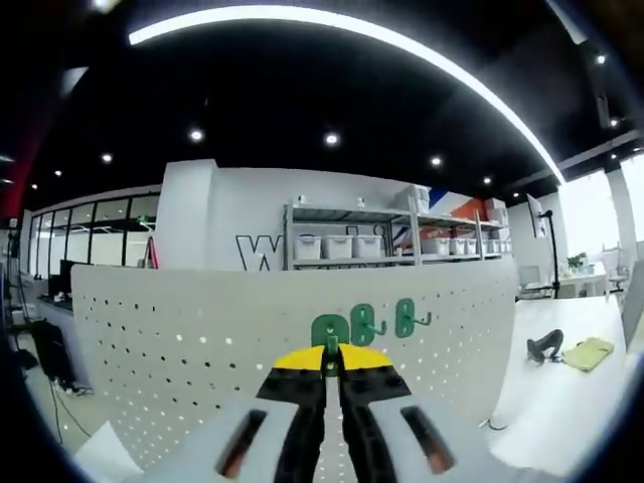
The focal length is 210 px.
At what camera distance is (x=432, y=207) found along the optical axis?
11.262ft

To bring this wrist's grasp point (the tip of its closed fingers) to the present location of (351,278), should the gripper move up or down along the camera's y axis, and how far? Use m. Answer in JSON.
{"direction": "up", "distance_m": 0.020}

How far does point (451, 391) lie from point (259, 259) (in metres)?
2.493

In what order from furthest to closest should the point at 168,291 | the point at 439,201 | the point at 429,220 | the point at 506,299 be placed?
the point at 439,201 > the point at 429,220 > the point at 506,299 > the point at 168,291

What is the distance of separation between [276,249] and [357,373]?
8.483 feet

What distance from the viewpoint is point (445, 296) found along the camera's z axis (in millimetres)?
231

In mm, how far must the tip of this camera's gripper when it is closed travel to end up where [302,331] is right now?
68

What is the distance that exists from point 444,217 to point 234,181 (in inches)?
117.20

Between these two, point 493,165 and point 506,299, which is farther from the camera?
point 493,165

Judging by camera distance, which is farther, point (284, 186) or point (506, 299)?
point (284, 186)

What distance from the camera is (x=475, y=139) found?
2.341 meters

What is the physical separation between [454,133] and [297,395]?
131.38 inches

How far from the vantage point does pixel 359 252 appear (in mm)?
2247

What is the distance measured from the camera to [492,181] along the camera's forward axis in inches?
133.73

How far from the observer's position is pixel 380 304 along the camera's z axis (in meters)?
0.206

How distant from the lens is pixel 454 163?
2981 millimetres

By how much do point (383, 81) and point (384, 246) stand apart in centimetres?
219.9

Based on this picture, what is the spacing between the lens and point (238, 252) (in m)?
2.437

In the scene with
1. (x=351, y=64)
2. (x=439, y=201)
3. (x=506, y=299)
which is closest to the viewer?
(x=506, y=299)

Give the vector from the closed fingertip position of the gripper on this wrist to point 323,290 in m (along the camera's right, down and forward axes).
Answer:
(-0.001, -0.010, 0.069)

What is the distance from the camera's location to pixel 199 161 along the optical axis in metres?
2.210

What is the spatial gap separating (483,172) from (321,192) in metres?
3.221

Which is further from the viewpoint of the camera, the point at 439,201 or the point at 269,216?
the point at 439,201

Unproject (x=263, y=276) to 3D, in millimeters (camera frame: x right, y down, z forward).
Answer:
(-57, 26, 181)

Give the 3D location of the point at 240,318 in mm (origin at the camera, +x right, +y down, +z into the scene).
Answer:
(-77, 64, 171)

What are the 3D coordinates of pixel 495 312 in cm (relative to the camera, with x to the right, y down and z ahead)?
(28.2, 11.0, 26.1)

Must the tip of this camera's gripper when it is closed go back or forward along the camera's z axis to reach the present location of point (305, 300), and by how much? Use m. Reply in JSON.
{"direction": "forward", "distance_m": 0.063}
